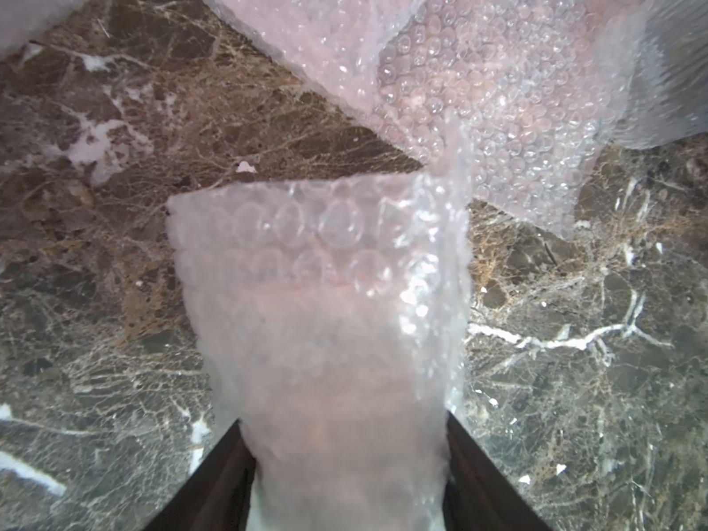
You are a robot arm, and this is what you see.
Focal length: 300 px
1. depth of the spot at pixel column 552, row 471
Measure in m. Answer in a sentence.
Seen from the camera, the spot at pixel column 552, row 471 lies at a depth of 0.201 m.
2. How far does the spot at pixel column 49, row 416 sit from the spot at pixel column 543, row 502? Measure in m. Answer in a sentence.
The spot at pixel column 543, row 502 and the spot at pixel column 49, row 416 sit about 0.277 m from each other.
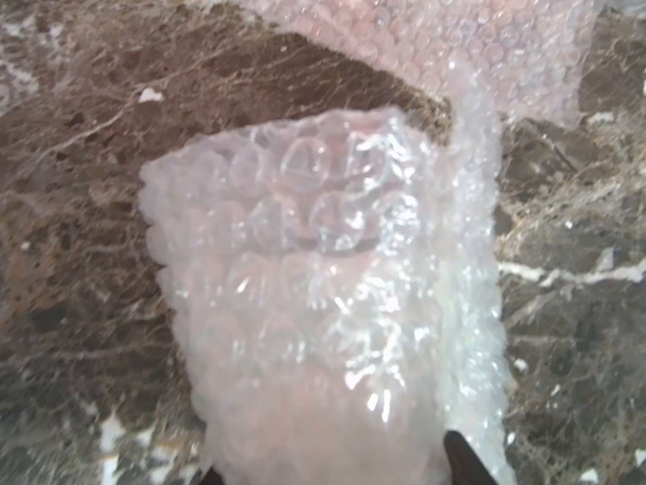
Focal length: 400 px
3. depth of the spot at pixel column 411, row 38
Measure in m. Answer in a sentence.
Seen from the camera, the spot at pixel column 411, row 38 lies at a depth of 0.176 m.
4. How far does the spot at pixel column 3, row 404 sit from the spot at pixel column 133, row 352? Measure in m. Answer in a sentence.
The spot at pixel column 133, row 352 and the spot at pixel column 3, row 404 sit about 0.044 m from each other.
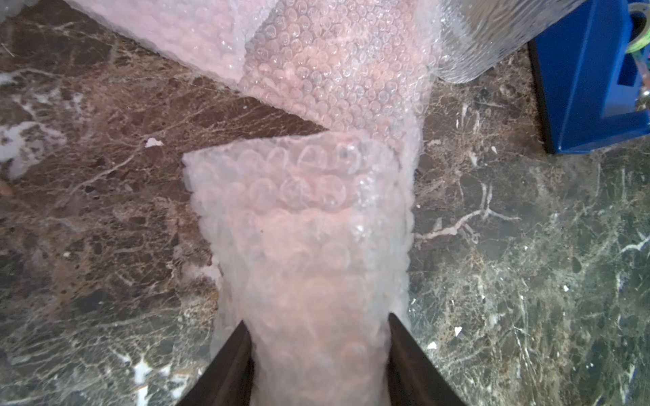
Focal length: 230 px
5. depth of the spot at pixel column 78, row 20
Measure in m. Answer in a sentence.
Seen from the camera, the spot at pixel column 78, row 20 lies at a depth of 0.131 m.
6. How far does the spot at pixel column 165, row 26 sit from the spot at pixel column 335, row 39? Measure in m. Answer in a sentence.
The spot at pixel column 335, row 39 and the spot at pixel column 165, row 26 sit about 0.113 m from each other.
